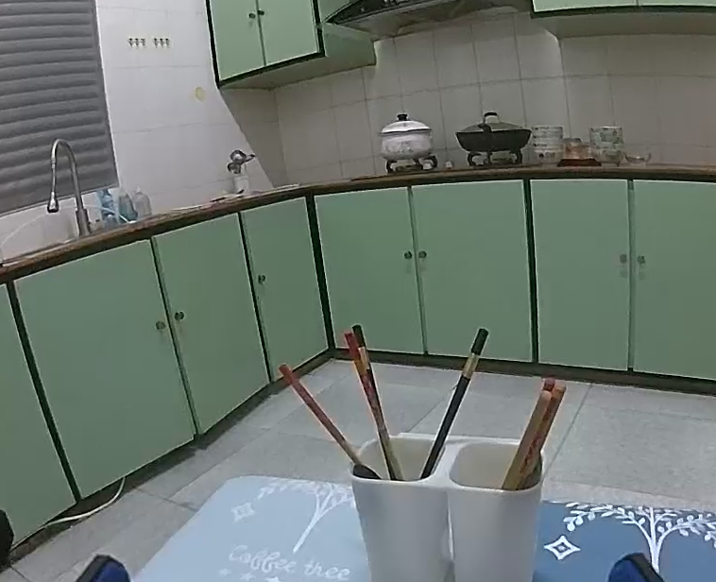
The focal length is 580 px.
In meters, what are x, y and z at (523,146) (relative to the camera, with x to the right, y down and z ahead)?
(0.648, -0.593, 2.206)

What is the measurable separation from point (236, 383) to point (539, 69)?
5.906 feet

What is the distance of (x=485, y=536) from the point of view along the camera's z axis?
39.9 centimetres

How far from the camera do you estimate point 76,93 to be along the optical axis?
2055 mm

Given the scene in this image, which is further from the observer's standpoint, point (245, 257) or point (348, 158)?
point (348, 158)

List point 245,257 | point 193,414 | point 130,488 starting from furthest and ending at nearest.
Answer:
point 245,257, point 193,414, point 130,488

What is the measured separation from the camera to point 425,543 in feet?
1.396

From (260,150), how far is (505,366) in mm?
1690

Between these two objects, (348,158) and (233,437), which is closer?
(233,437)

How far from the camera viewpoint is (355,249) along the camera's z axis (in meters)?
2.409

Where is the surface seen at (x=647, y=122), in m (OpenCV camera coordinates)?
(1.168, -0.744, 2.115)

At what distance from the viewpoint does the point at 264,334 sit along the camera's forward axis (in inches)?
86.98

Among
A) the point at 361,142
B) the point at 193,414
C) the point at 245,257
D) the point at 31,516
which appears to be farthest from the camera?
the point at 361,142

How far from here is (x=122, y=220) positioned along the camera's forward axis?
7.328 ft

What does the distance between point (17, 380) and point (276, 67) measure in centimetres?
177.2

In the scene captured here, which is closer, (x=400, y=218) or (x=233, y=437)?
(x=233, y=437)

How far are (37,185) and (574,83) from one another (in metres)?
2.168

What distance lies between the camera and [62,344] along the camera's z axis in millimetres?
1490

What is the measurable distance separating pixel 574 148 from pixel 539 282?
0.518m

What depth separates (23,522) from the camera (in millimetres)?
1340

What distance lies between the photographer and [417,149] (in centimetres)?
238.9

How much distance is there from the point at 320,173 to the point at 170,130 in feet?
2.785

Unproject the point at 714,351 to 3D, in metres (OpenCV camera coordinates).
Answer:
(1.222, 0.158, 1.715)
